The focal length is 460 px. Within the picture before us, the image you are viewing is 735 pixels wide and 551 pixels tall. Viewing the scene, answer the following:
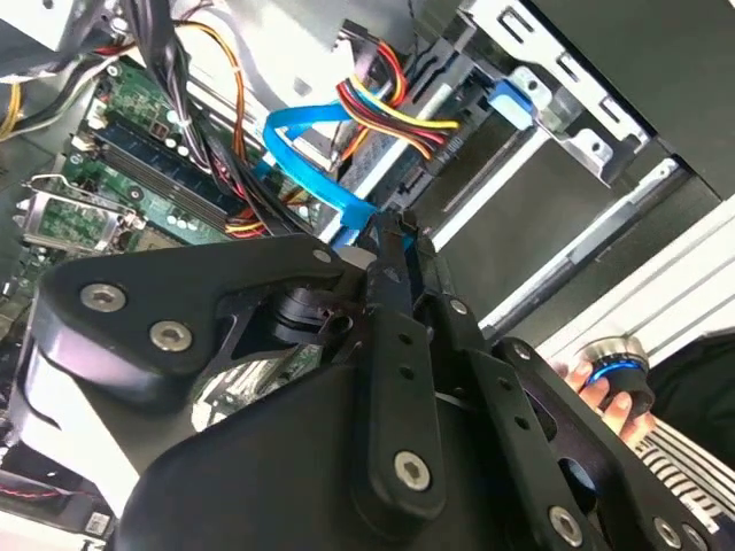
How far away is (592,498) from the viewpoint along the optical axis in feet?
0.305

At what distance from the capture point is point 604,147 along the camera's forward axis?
170 millimetres

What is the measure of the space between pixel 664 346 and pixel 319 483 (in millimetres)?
485

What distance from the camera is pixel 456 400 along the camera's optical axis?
0.094 metres

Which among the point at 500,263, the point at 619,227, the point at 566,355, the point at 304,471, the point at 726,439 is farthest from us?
the point at 726,439

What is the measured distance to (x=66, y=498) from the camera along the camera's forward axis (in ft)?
0.999

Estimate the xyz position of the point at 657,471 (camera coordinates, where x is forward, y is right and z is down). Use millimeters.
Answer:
(669, 434, 294)

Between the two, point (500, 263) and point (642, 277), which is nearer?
point (500, 263)

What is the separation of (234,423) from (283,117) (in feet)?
0.520

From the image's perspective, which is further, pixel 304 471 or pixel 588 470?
pixel 588 470

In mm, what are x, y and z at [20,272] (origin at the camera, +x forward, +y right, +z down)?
(370, -284, -1)

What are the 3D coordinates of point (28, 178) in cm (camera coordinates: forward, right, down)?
(29.8, -22.3, -6.3)

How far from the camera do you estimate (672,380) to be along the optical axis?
71.4 centimetres

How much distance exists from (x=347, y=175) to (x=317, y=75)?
0.109 meters

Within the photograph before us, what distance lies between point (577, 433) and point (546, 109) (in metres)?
0.120

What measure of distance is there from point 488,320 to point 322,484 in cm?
15.5

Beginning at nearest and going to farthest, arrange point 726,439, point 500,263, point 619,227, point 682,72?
point 682,72, point 619,227, point 500,263, point 726,439

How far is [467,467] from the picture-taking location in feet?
0.257

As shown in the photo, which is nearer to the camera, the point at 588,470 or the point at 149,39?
the point at 588,470

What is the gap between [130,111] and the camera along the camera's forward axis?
0.983ft

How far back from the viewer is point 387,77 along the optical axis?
0.748 ft

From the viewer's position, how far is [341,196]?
0.171 m
